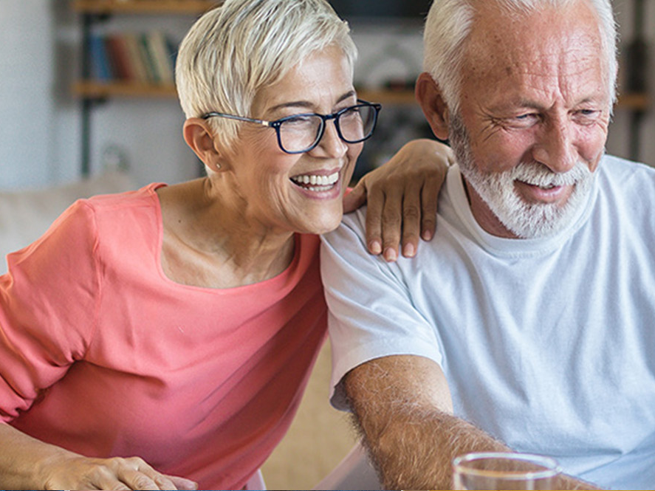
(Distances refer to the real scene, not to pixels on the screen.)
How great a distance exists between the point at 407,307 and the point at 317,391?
0.78 meters

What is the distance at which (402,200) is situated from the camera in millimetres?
1525

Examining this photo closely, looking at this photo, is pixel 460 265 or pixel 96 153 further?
pixel 96 153

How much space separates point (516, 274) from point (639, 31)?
12.6 ft

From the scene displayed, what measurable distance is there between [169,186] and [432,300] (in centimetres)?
40

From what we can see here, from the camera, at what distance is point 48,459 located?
1272mm

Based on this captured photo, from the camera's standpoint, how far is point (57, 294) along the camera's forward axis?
53.6 inches

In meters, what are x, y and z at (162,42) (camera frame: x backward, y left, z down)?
(-4.77, 0.73, -0.90)

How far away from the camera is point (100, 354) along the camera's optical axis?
139cm

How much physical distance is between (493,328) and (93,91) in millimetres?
3724

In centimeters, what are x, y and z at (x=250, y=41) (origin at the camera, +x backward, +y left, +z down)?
(-132, 9, -25)

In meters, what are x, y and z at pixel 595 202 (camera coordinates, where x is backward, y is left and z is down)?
(-1.48, -0.37, -0.06)

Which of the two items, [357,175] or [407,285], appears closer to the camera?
[407,285]

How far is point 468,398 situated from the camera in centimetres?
146

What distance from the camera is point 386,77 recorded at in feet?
16.7

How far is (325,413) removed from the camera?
2.20 meters

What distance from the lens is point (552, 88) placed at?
4.45 ft

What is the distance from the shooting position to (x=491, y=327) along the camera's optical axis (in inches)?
57.0

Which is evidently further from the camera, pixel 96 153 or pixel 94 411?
pixel 96 153

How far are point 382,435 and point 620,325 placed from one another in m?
0.38

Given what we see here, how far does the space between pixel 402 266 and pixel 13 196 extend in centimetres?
241
